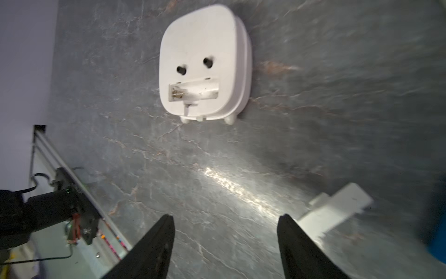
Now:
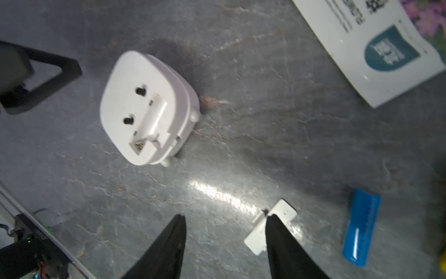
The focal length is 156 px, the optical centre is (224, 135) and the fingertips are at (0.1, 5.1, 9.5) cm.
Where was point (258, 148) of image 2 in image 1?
[330, 122]
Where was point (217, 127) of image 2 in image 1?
[280, 95]
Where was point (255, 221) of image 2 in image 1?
[313, 203]
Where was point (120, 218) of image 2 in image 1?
[156, 182]
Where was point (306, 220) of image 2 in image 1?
[384, 210]
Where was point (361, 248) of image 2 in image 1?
out of view
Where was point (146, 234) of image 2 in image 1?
[182, 201]
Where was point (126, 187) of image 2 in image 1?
[167, 152]
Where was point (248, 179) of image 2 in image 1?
[311, 156]
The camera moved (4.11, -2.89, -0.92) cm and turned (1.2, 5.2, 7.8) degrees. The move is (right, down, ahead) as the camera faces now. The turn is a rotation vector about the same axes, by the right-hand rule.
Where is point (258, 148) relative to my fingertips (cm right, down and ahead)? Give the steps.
In image 1: (330, 122)
Lens distortion: small
Corrected for the turn = (330, 122) rotated by (-1.2, -5.2, -7.8) degrees = (308, 113)
Disparity in x = 308 − 258 = 50 px
Pixels from centre = 308 − 224 = 84 px
Depth = (focal length × move right − pixels from centre × move ahead) ÷ disparity = (156 × 4.11 − 84 × (-0.92)) ÷ 50 = (641.16 − (-77.28)) ÷ 50 = 718.44 ÷ 50 = 14.4 cm
Right of the camera = (x − centre x) × depth ÷ focal length = (258 − 224) × 14.4 ÷ 156 = 3.1 cm
Down from the camera = (y − centre y) × depth ÷ focal length = (148 − 135) × 14.4 ÷ 156 = 1.2 cm
From the fingertips = (right, down, depth) − fingertips = (3.1, 1.2, 14.4) − (0.1, 5.1, 9.5) = (3.0, -3.9, 4.9) cm
Would closing now pinch that exact spot? no
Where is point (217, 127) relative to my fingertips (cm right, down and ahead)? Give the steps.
In image 1: (280, 95)
Lens distortion: small
Corrected for the turn = (280, 95) rotated by (-1.2, -5.2, -7.8) degrees = (259, 93)
Disparity in x = 259 − 217 = 42 px
Pixels from centre = 259 − 224 = 35 px
Depth = (focal length × move right − pixels from centre × move ahead) ÷ disparity = (156 × 4.11 − 35 × (-0.92)) ÷ 42 = (641.16 − (-32.2)) ÷ 42 = 673.36 ÷ 42 = 16.0 cm
Right of the camera = (x − centre x) × depth ÷ focal length = (217 − 224) × 16.0 ÷ 156 = -0.7 cm
Down from the camera = (y − centre y) × depth ÷ focal length = (127 − 135) × 16.0 ÷ 156 = -0.8 cm
From the fingertips = (right, down, depth) − fingertips = (-0.7, -0.8, 16.0) − (0.1, 5.1, 9.5) = (-0.8, -5.9, 6.5) cm
Would closing now pinch that exact spot? no
